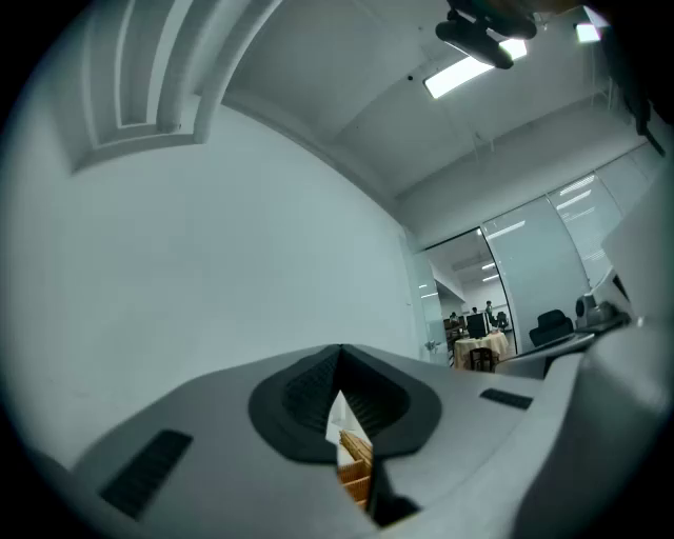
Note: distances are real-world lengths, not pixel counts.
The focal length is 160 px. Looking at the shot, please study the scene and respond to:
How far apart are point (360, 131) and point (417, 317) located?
2.08 meters

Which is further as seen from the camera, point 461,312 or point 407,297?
point 461,312

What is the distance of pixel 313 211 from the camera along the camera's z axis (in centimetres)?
87.1

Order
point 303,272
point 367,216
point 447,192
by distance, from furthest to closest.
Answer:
point 447,192 → point 367,216 → point 303,272

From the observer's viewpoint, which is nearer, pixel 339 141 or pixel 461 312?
pixel 339 141

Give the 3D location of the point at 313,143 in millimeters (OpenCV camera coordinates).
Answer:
(-251, -1264, 1353)

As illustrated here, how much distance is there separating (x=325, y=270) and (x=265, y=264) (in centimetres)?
30.0

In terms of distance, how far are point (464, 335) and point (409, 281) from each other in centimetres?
351.7

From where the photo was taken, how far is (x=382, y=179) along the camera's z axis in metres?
2.11

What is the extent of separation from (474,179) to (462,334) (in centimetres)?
371.4

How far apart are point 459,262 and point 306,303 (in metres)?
6.05

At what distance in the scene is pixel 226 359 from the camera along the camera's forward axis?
0.40 meters

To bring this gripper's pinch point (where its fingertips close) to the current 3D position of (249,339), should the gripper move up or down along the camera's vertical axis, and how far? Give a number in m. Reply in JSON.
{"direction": "down", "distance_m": 0.184}

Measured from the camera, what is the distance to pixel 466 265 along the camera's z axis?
15.389ft

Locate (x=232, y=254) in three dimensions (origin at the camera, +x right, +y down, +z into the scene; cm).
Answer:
(-38.6, -5.2, 51.6)

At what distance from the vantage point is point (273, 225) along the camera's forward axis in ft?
2.20

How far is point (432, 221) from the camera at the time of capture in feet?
6.96

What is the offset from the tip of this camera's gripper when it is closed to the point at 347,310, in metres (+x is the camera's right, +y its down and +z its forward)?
(0.037, 0.161, 0.692)

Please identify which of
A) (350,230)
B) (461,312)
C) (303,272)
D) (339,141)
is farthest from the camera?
(461,312)

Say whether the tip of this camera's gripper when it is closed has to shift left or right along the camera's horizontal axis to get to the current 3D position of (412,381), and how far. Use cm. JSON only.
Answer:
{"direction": "right", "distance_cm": 2.7}

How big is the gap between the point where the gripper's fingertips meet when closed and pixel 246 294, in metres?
0.52

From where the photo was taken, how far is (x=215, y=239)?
1.591ft

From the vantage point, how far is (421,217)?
2.24m

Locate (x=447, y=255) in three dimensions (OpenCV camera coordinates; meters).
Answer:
(3.335, -0.406, 4.311)

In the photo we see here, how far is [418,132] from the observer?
1.45 metres

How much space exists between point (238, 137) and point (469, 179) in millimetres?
2738

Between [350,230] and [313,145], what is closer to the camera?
[350,230]
